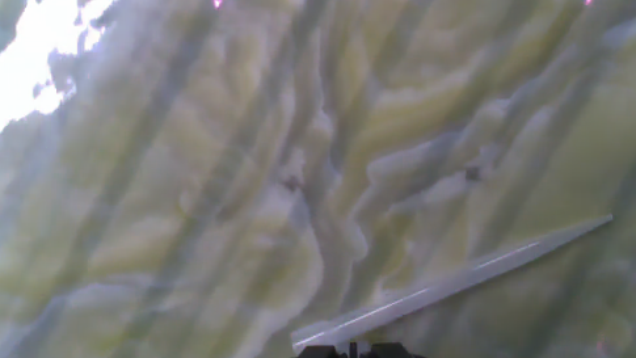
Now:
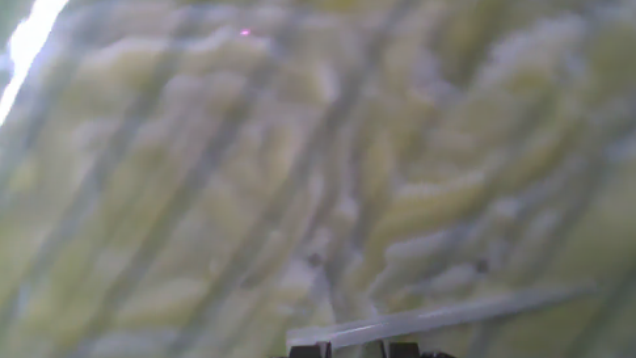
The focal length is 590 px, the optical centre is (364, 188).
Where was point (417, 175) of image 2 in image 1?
[397, 80]
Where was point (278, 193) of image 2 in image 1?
[248, 113]
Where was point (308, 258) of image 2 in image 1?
[285, 183]
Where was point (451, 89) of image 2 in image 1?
out of view
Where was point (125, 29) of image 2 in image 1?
out of view
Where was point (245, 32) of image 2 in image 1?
out of view
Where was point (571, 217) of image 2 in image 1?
[570, 112]
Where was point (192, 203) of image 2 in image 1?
[156, 132]
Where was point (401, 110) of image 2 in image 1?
[374, 10]
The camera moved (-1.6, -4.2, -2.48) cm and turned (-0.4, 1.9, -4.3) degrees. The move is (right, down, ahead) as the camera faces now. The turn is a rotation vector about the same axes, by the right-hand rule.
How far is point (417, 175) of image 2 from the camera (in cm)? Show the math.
Match in image 1: (397, 80)
Lens distortion: small
Without the rotation = (397, 80) rotated by (0.4, -1.9, 4.3) degrees = (386, 78)
Parallax in y = 78 − 175 = -97 px
Pixels from centre = 78 − 188 = -110 px
Depth = (focal length × move down − pixels from centre × move ahead) / parallax = (590 × (-4.2) − (-110) × (-2.48)) / (-97) = (-2478 − 272.8) / (-97) = -2750.8 / (-97) = 28.4 cm
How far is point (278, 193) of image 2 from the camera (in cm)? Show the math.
Match in image 1: (248, 113)
Lens distortion: small
Without the rotation = (248, 113) rotated by (0.4, -1.9, 4.3) degrees = (234, 99)
Parallax in y = 99 − 193 = -94 px
Pixels from centre = 99 − 188 = -89 px
Depth = (focal length × move down − pixels from centre × move ahead) / parallax = (590 × (-4.2) − (-89) × (-2.48)) / (-94) = (-2478 − 220.72) / (-94) = -2698.72 / (-94) = 28.7 cm
